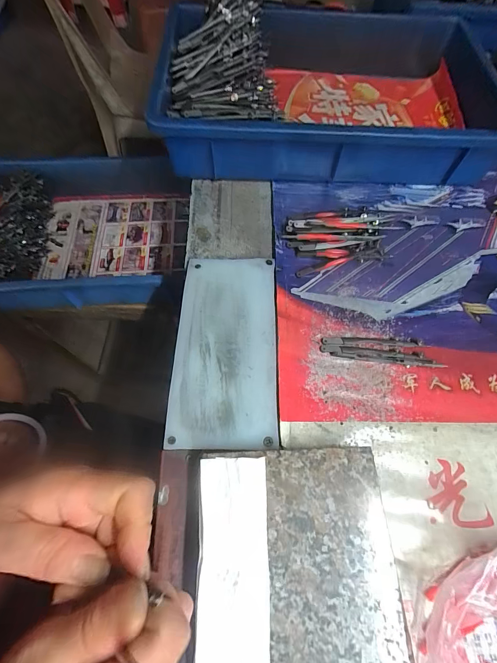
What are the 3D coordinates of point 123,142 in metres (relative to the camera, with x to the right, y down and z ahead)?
(-0.383, -0.577, 1.012)

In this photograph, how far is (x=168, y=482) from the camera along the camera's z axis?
0.25 metres

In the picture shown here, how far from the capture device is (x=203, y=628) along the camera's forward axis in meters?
0.18

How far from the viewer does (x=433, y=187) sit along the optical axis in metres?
0.41

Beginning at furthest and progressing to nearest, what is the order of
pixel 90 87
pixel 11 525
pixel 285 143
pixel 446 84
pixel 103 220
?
pixel 90 87 > pixel 103 220 > pixel 446 84 > pixel 285 143 > pixel 11 525

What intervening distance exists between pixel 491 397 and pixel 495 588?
0.522 feet

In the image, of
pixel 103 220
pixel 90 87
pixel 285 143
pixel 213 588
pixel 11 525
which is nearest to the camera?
pixel 11 525

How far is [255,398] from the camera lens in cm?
27.1

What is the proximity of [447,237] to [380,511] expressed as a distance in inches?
12.86

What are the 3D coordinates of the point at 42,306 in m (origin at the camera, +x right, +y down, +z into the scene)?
(-0.338, -0.039, 0.534)

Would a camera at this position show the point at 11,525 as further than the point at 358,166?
No

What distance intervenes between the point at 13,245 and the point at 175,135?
0.37m

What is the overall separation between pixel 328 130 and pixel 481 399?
315 mm

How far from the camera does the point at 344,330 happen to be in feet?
1.03

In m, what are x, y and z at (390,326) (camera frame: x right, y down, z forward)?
(0.147, -0.005, 0.317)

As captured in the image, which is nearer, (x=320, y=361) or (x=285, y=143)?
(x=320, y=361)

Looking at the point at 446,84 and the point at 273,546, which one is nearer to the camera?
the point at 273,546

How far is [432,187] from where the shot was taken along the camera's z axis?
412 mm

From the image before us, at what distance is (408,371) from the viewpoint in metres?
0.29

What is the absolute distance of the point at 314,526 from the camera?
213mm

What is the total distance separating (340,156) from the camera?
0.37m

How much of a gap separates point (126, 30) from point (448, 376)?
265.7cm

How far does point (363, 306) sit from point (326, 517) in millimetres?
207
